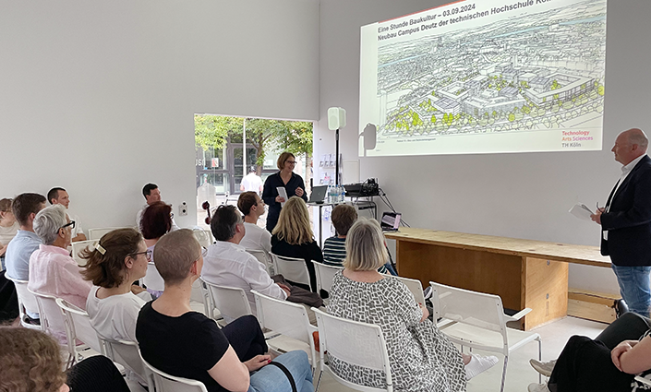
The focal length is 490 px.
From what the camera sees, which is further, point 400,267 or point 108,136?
point 108,136

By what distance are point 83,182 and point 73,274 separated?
3.52 m

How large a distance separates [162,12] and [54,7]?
4.24 ft

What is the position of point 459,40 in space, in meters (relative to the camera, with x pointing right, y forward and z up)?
(1.68, 6.09, 1.96)

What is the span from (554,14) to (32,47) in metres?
5.87

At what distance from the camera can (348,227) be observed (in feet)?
11.7

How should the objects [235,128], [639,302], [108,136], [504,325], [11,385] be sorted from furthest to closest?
1. [235,128]
2. [108,136]
3. [639,302]
4. [504,325]
5. [11,385]

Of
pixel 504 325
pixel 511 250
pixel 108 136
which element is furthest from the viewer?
pixel 108 136

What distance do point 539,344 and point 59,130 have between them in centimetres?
562

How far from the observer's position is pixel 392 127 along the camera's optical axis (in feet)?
22.7

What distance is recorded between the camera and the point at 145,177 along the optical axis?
648cm

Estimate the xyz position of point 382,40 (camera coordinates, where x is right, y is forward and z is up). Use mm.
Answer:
(825, 7008, 2250)

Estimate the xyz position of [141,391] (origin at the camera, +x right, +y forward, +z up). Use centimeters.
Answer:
(-82, 216, -87)

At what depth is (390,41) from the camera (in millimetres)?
6902

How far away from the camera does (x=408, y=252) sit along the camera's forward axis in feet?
16.9

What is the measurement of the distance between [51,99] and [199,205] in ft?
7.84

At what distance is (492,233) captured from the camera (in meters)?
5.91

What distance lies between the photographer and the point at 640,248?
11.0 feet

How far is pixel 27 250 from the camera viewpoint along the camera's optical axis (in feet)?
11.1

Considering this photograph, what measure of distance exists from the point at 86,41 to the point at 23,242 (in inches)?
137

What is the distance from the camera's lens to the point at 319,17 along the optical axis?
7965mm

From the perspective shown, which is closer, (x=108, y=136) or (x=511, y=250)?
(x=511, y=250)

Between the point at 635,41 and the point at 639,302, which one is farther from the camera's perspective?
the point at 635,41
